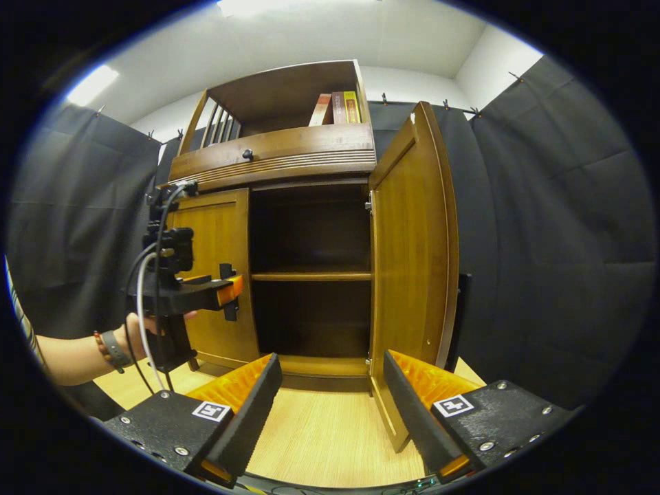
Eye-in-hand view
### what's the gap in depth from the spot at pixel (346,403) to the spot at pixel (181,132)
66.5 centimetres.

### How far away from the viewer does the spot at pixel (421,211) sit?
19.3 centimetres.

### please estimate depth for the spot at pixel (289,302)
86.4 centimetres.

